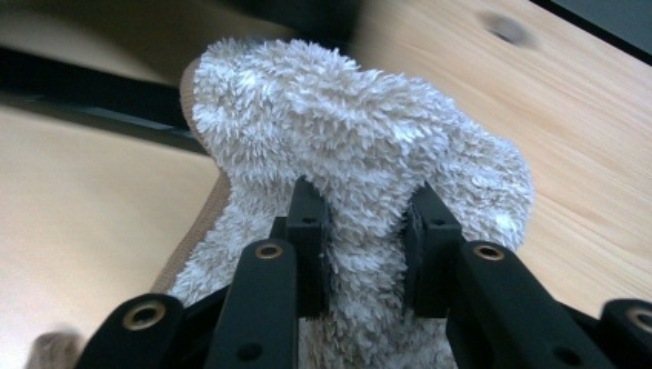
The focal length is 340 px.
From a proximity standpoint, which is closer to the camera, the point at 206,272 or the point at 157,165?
the point at 206,272

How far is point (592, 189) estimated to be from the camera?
0.710 ft

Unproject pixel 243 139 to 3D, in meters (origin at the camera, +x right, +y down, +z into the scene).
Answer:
(-0.026, -0.015, 0.108)

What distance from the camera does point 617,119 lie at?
270mm

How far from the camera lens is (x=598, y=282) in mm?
178

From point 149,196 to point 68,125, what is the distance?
0.056m

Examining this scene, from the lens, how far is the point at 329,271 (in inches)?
3.43

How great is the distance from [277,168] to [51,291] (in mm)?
97

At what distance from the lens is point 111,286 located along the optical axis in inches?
4.98

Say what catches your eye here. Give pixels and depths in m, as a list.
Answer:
- fluffy white cloth (346, 145): 0.094 m

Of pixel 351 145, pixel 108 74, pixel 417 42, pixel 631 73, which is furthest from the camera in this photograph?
pixel 631 73

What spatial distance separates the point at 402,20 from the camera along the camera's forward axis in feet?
0.908

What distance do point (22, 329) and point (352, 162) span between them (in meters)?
0.126

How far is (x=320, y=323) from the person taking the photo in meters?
0.087

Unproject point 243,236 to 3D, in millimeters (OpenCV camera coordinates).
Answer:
(-27, 17, 110)

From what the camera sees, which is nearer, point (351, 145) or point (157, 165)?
point (351, 145)

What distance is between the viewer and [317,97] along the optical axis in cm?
10.0

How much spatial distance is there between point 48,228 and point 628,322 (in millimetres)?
178
